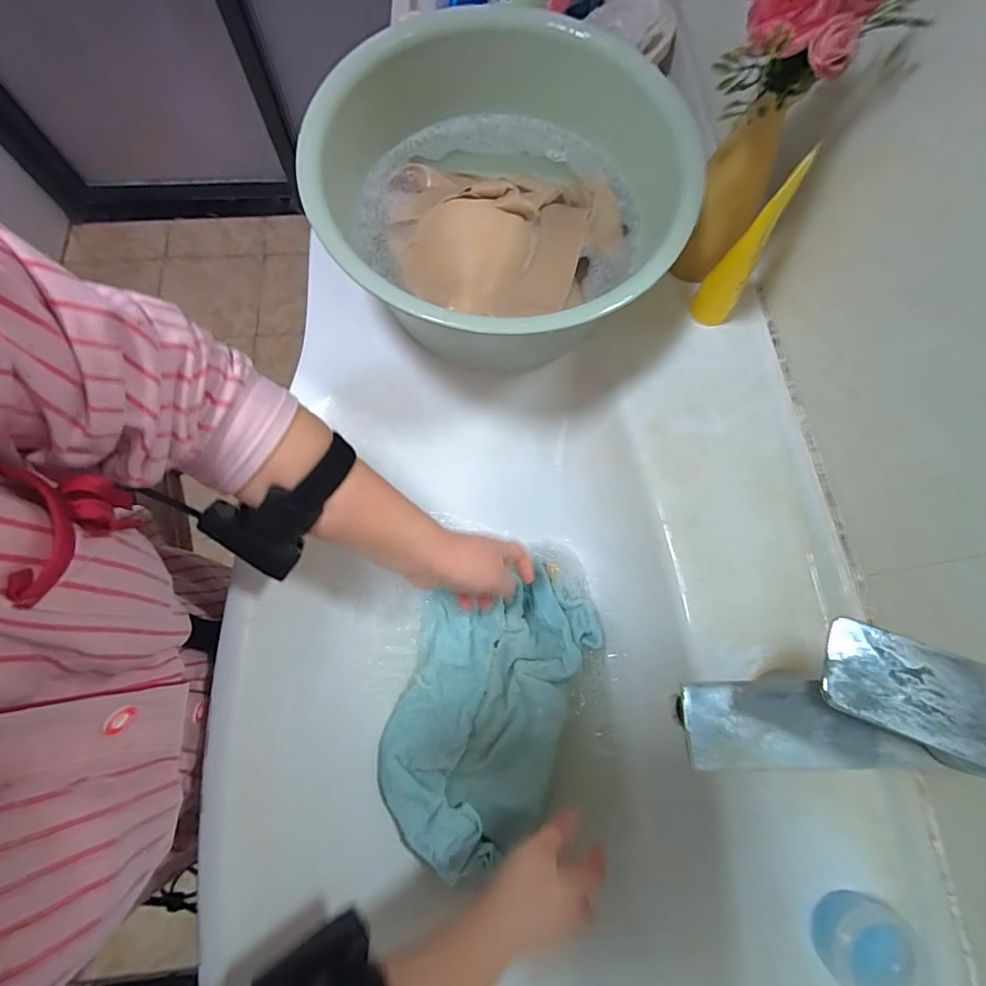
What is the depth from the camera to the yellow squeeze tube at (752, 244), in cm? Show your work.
Edges: (818, 145), (709, 327)
Actual size across the line of sight ~ 17.7 cm
Size in the image = sqrt((818 - 709)**2 + (327 - 145)**2) = 212 px
Focal length ~ 490 px
Distance from the camera = focal length * actual size / size in the image = 490 * 17.7 / 212 = 40.9 cm
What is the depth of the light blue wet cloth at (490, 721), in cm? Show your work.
Edges: (536, 557), (427, 866)
Actual size across the line of sight ~ 31.6 cm
Size in the image = sqrt((536 - 427)**2 + (866 - 557)**2) = 328 px
Distance from the camera = focal length * actual size / size in the image = 490 * 31.6 / 328 = 47.2 cm
